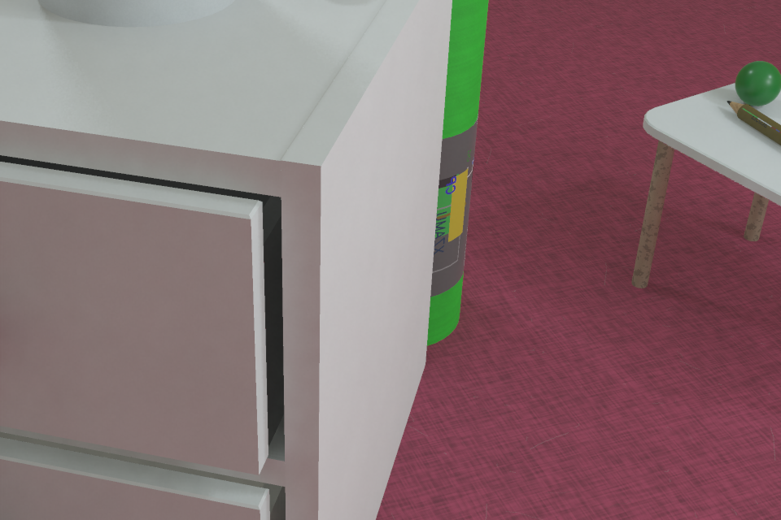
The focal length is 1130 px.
Operator: Using depth, how far is the ball at <758, 83> from the spot at <703, 178>?
Robot: 213 mm
Operator: whether the spot at <38, 452> is farther from the viewer than the ball at <758, 83>
(Y/N)
Robot: N
Operator: Where along the depth axis is the spot at <193, 473>, counting from the camera?
Robot: 621 mm
Operator: Is the distance from the camera to the spot at <477, 252> smaller than the distance from the camera to the spot at <713, 148>? (Y/N)
Robot: N
Operator: Judging from the image, how far is the spot at <589, 124> from the spot at <193, 473>?
Robot: 574 mm
Operator: I need to know which of the spot at <616, 421> and the spot at <703, 178> is farther from the camera.
Robot: the spot at <703, 178>
